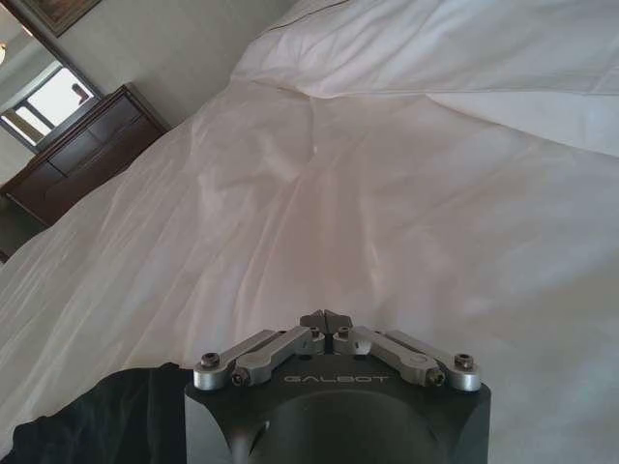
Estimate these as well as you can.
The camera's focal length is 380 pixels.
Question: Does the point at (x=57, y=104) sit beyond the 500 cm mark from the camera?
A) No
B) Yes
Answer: A)

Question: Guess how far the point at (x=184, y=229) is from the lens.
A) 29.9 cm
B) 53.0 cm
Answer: B)

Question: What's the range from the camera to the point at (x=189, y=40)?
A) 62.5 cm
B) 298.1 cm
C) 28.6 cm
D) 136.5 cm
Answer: B)

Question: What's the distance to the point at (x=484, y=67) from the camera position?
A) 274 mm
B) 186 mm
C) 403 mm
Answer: A)

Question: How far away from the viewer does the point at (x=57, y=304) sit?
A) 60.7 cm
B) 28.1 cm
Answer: A)

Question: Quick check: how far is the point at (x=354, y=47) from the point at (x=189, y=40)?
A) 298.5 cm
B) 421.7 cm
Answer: A)

